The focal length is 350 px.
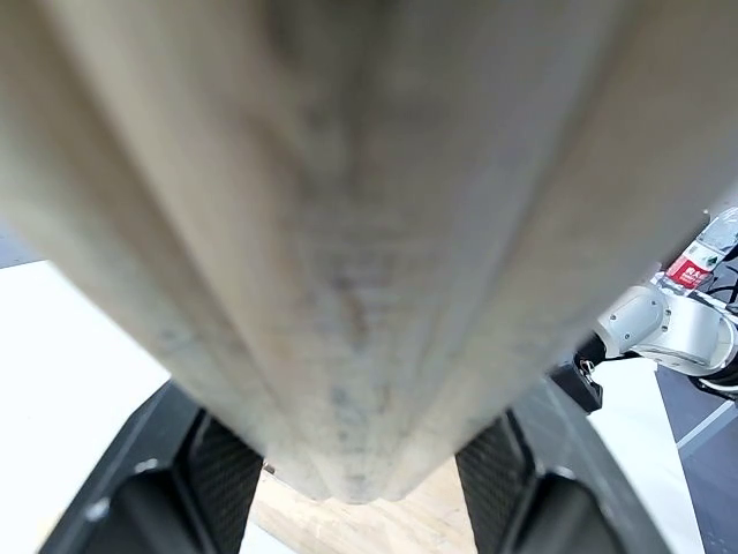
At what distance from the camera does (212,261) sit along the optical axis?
41mm

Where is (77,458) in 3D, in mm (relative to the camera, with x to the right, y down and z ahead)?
(-200, 113, 239)

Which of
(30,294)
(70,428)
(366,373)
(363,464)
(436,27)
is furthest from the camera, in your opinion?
(30,294)

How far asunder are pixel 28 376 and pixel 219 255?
0.352 meters

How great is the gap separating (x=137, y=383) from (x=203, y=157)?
0.335m

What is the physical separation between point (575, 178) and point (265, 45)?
3.3 cm

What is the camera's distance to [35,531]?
0.199 m

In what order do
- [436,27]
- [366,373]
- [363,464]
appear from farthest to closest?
[363,464]
[366,373]
[436,27]

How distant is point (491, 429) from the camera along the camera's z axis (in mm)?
63

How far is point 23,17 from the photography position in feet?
0.107

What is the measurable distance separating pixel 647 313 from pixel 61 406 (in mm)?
464

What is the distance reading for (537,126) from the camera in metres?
0.034

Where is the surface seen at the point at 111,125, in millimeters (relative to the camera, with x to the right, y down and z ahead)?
(-25, -16, 34)

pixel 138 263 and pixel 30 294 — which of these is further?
pixel 30 294

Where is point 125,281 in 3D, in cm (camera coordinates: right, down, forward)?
(-2.9, -0.2, 4.2)

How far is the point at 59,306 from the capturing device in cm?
34.3

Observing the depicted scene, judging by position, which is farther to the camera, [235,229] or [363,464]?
[363,464]

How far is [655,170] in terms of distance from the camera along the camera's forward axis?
0.036 meters

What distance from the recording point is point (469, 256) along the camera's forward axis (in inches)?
1.61

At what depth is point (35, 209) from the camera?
0.037 metres

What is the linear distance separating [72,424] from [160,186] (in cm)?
31.5

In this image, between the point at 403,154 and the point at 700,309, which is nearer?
the point at 403,154

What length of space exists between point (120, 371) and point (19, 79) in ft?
1.114
